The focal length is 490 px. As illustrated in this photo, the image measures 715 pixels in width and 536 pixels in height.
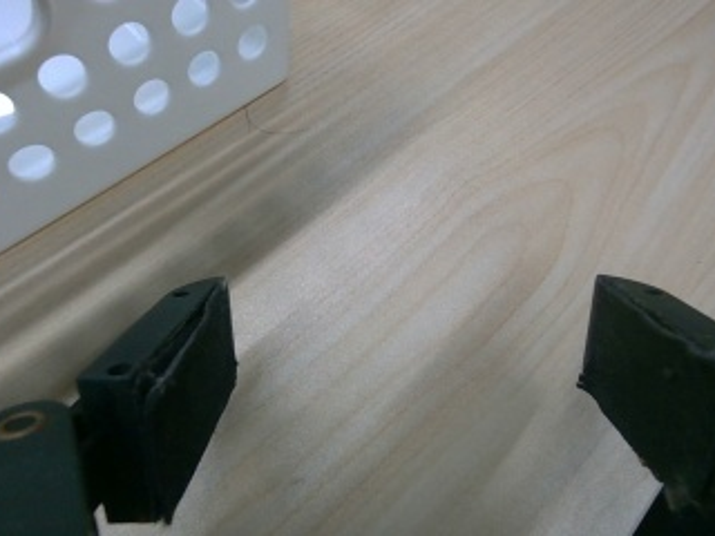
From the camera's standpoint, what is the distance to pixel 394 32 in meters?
0.164

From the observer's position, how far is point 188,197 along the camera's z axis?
0.431 ft

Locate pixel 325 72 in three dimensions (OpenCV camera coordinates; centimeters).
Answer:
(-1.0, -6.2, 15.4)

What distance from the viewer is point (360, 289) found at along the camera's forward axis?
122mm

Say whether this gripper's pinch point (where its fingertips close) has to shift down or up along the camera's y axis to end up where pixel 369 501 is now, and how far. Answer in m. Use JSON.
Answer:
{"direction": "down", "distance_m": 0.041}

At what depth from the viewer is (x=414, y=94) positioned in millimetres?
152

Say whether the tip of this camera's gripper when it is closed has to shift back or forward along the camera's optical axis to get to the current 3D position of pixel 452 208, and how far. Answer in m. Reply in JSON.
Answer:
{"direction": "forward", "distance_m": 0.021}

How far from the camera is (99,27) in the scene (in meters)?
0.096

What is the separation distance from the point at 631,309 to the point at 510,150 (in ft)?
0.259

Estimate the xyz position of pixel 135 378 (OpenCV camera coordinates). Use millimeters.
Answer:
(-28, 14, 62)

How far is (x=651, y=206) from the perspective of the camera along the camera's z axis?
13.8cm

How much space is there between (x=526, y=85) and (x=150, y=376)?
0.470 feet

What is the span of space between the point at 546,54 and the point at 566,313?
0.095 metres

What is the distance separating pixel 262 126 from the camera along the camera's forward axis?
0.143 meters

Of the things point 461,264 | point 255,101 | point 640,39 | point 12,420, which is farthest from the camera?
point 640,39

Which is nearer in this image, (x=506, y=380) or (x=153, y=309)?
(x=153, y=309)

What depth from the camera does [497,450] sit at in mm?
107

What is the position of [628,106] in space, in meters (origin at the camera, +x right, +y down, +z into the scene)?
(0.089, -0.053, 0.155)

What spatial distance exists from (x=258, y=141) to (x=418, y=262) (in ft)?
0.192

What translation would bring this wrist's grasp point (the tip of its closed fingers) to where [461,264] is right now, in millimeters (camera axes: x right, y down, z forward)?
(14, -8, 14)

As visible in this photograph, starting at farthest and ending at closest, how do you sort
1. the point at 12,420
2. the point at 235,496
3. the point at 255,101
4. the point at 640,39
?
the point at 640,39 → the point at 255,101 → the point at 235,496 → the point at 12,420

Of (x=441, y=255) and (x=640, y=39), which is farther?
(x=640, y=39)

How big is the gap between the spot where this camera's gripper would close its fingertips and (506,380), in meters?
0.029

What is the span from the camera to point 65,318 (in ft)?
0.379

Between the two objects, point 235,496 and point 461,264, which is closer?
point 235,496

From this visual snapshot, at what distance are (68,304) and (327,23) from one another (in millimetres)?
118

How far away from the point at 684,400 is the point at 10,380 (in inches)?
5.11
